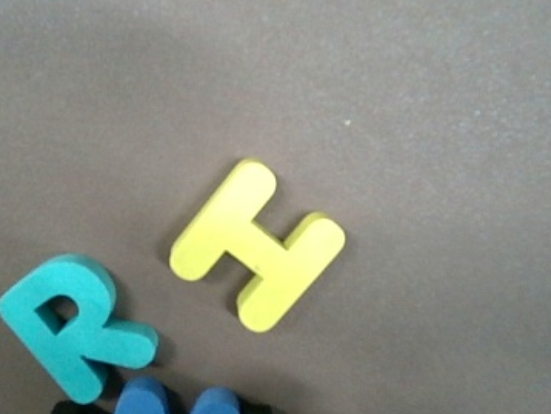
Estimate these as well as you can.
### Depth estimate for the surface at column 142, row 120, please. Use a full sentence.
Relative to the camera, the surface at column 142, row 120 sits at a depth of 13.4 cm.

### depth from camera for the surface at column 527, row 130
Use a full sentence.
From the viewpoint of this photo, the surface at column 527, row 130 is 14.4 cm away.

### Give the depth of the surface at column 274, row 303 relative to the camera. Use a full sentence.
The z-distance from the camera to the surface at column 274, row 303 is 13.7 cm.

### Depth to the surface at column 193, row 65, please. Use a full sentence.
In this image, the depth of the surface at column 193, row 65 is roughly 13.3 cm.

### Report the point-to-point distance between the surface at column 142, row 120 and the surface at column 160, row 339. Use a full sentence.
Measured in 3D, the distance from the surface at column 142, row 120 to the surface at column 160, row 339 is 5.3 cm.

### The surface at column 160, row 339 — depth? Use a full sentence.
From the viewpoint of this photo, the surface at column 160, row 339 is 14.5 cm away.

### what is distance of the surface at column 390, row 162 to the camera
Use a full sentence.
From where the picture was taken, the surface at column 390, row 162 is about 14.2 cm away.

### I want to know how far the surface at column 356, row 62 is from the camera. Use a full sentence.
Judging by eye, the surface at column 356, row 62 is 13.7 cm from the camera.

